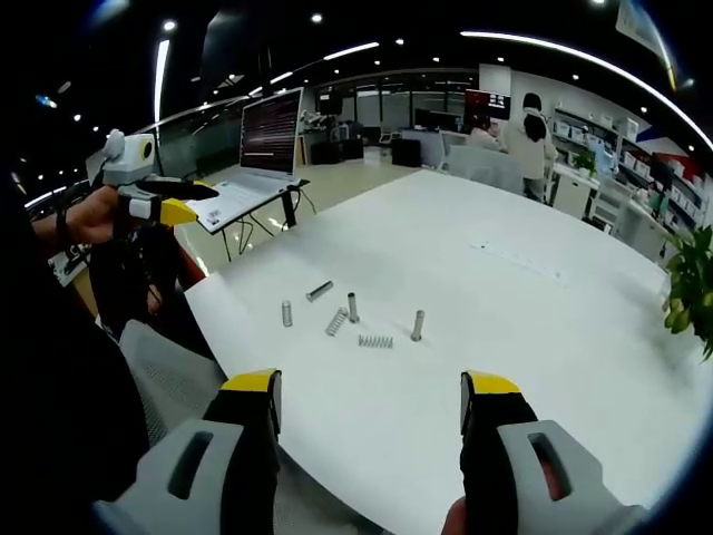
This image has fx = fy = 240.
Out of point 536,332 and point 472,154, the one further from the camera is point 472,154.
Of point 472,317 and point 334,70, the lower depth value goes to point 472,317.
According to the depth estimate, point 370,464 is 8.1 in from the camera.
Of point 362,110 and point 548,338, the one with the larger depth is point 362,110.
